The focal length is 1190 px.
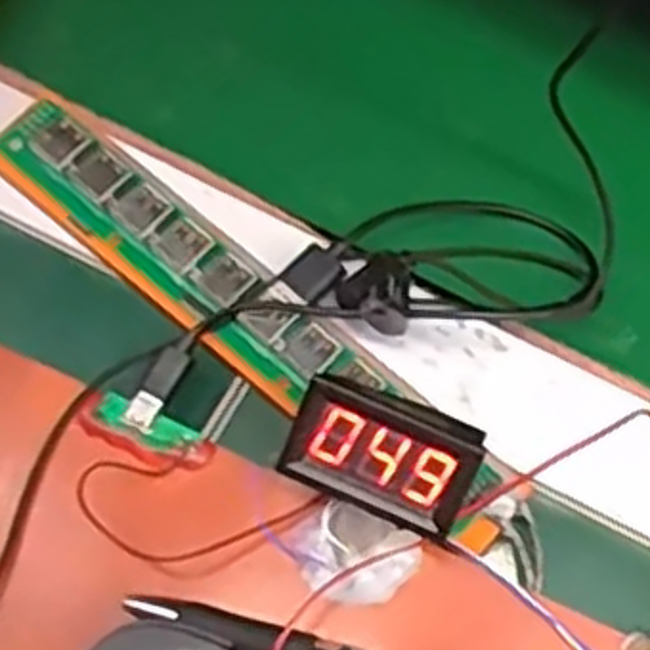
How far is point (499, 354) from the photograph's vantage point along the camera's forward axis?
1.227 feet

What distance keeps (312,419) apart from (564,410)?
9.5 cm

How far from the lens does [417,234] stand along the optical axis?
374 millimetres

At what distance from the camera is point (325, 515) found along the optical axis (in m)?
0.338

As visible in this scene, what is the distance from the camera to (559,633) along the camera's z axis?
1.052ft

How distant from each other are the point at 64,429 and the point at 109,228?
64 millimetres

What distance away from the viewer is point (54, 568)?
1.130 feet

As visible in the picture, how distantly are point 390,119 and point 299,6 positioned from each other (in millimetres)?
53

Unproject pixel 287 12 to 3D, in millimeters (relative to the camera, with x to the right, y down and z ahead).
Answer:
(-11, -106, 419)

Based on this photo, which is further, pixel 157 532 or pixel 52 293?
pixel 52 293

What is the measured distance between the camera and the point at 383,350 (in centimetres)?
37.3

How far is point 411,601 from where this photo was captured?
33.4cm

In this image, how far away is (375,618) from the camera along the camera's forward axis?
0.335m

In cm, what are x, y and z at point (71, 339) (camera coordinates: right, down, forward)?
(-8.4, 0.6, 41.7)

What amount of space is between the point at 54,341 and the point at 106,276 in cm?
2.9

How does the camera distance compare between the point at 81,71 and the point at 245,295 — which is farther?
the point at 81,71

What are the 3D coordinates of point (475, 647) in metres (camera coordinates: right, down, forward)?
(0.042, 0.090, 0.324)

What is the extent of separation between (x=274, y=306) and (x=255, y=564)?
0.077 m

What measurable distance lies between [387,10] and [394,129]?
0.047m

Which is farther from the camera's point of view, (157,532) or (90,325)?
(90,325)

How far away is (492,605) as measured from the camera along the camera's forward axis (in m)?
0.327
